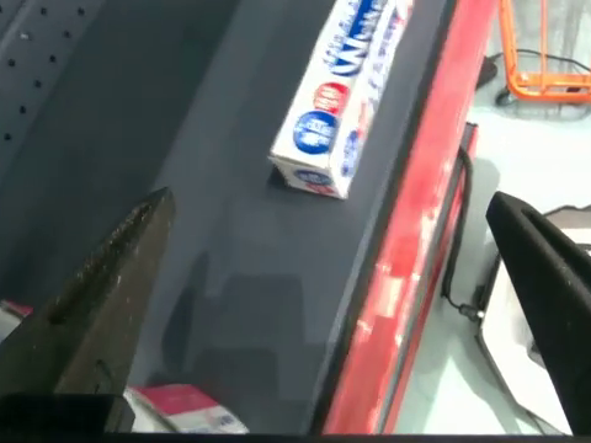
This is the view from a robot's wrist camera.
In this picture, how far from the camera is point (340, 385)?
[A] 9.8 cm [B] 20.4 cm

B

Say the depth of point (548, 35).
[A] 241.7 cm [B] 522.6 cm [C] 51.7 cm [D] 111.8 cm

D

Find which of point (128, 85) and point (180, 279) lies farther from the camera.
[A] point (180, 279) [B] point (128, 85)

B

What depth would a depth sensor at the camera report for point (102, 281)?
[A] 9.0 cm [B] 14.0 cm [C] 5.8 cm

A

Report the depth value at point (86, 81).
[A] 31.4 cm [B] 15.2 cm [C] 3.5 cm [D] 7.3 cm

A

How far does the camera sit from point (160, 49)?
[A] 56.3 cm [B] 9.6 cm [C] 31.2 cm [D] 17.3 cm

C

